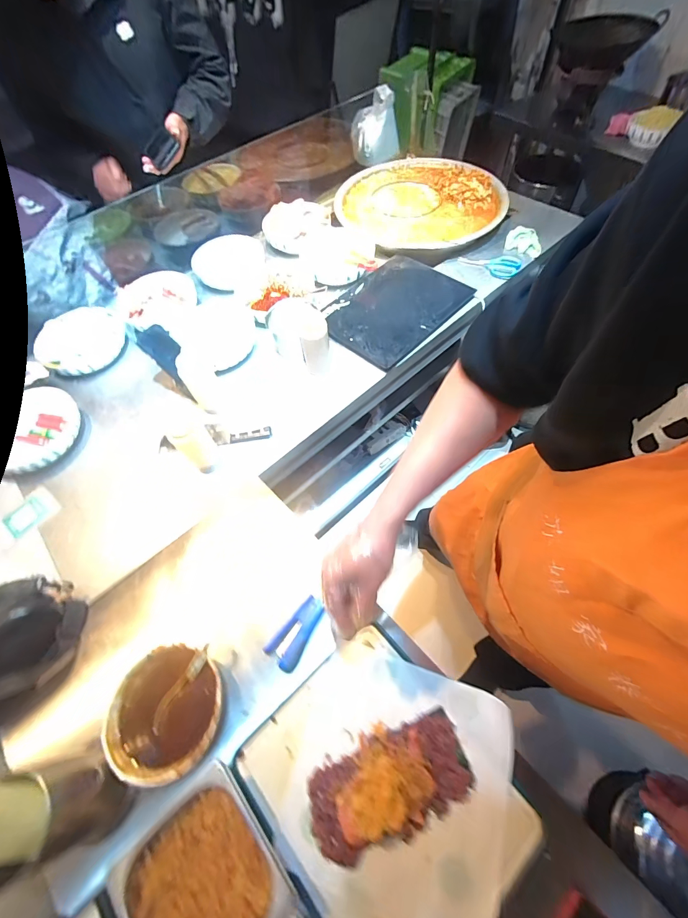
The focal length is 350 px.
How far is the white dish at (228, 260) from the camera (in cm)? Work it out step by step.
Endpoints: (191, 263), (265, 263)
Real size ≈ 24.2 cm
Apparent size = 265 - 191 = 74 px
Distance = focal length × real size / apparent size = 350 × 24.2 / 74 = 114.5 cm
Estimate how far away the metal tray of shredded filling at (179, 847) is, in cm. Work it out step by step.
Endpoints: (107, 891), (294, 891)
Real size ≈ 22.9 cm
Apparent size = 294 - 107 = 187 px
Distance = focal length × real size / apparent size = 350 × 22.9 / 187 = 42.9 cm
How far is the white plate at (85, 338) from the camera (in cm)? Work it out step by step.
Endpoints: (33, 342), (126, 342)
Real size ≈ 25.5 cm
Apparent size = 126 - 33 = 93 px
Distance = focal length × real size / apparent size = 350 × 25.5 / 93 = 96.0 cm
